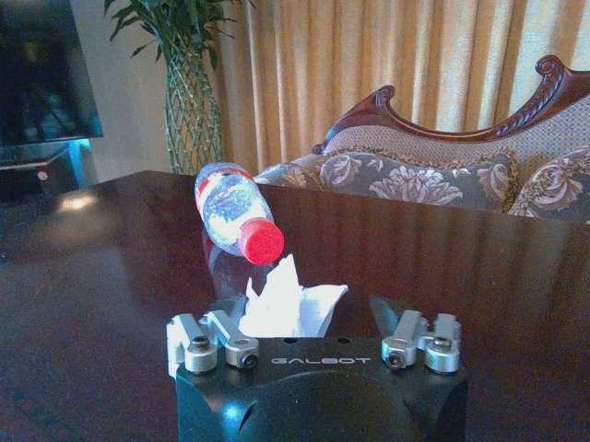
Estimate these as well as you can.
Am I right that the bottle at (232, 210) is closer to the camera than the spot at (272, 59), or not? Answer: yes
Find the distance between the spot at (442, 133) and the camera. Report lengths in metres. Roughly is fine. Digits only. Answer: 1.46
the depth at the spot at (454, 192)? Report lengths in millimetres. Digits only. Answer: 1243
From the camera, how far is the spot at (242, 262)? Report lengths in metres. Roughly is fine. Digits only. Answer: 0.31
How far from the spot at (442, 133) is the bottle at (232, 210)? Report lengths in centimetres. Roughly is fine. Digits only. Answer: 138
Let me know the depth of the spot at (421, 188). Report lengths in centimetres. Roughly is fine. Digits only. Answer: 129
